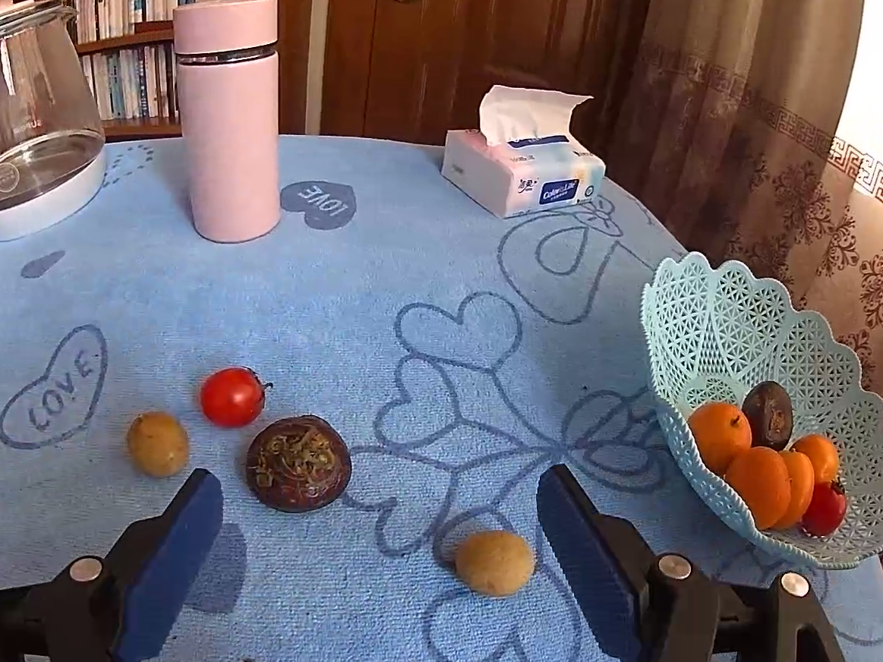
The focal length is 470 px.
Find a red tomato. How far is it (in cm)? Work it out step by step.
Position in the image: (234, 395)
Endpoints: (225, 426), (239, 367)
Span in pixels = √((239 - 225)² + (426 - 367)²) = 61 px
Actual span ≈ 2.6 cm
Depth = focal length × actual span / span in pixels = 470 × 2.6 / 61 = 20.0 cm
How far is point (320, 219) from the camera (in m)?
0.327
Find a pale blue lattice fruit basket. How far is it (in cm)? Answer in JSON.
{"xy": [723, 329], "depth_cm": 25.4}
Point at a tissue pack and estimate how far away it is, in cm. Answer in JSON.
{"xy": [542, 172], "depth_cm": 34.4}
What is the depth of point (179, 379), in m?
0.211
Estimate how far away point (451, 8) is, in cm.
94.2
